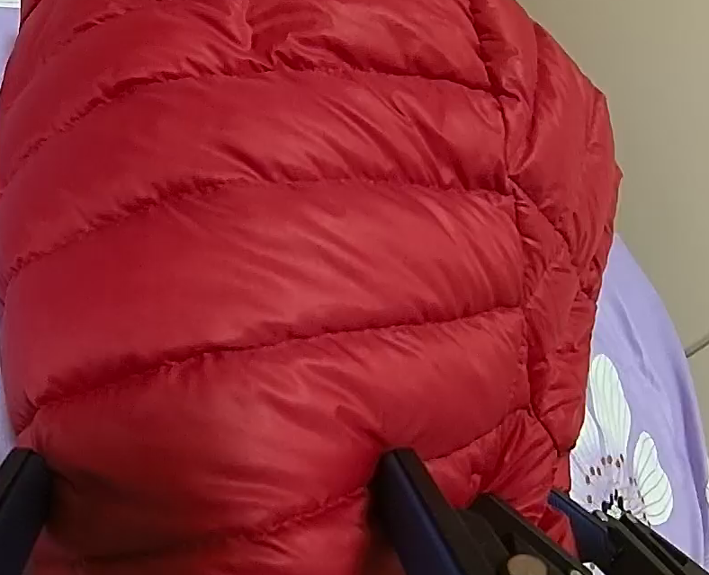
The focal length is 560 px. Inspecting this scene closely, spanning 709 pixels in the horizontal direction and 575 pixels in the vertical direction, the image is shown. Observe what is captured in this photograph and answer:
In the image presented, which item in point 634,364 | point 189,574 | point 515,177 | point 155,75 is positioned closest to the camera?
point 189,574

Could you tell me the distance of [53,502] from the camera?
9.6cm

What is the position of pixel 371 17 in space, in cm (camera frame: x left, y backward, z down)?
(-0.7, -12.2, -6.4)

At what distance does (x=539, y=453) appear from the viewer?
0.172 m

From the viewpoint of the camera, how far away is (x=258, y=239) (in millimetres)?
102

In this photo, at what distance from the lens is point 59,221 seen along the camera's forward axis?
108 millimetres

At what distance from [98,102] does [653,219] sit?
104.9 centimetres

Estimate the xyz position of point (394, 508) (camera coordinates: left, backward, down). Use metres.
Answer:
(-0.009, -0.101, 0.042)

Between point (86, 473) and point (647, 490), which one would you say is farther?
point (647, 490)

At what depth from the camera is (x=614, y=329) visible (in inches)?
17.79

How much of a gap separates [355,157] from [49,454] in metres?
0.089

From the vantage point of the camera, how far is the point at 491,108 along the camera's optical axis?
0.443ft

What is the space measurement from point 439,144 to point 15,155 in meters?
0.106

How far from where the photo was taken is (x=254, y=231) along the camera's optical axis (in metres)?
0.102

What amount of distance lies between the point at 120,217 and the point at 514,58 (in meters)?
0.111

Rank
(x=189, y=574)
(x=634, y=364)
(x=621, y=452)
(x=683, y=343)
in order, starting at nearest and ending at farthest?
(x=189, y=574) < (x=621, y=452) < (x=634, y=364) < (x=683, y=343)

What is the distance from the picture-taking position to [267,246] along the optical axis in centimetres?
10.2

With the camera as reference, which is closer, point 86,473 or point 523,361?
point 86,473

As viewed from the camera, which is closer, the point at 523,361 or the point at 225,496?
the point at 225,496

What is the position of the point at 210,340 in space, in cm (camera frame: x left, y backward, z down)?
(2.5, -9.6, 1.0)

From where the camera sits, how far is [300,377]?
99 mm

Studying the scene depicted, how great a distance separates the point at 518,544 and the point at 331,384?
0.100 metres

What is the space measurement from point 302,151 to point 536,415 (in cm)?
11.7
